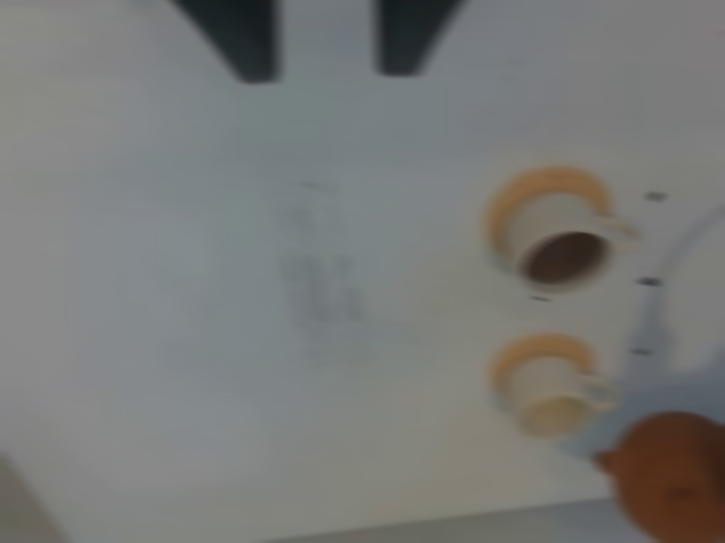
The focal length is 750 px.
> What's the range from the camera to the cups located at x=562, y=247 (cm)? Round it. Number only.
42
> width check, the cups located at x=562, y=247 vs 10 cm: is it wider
No
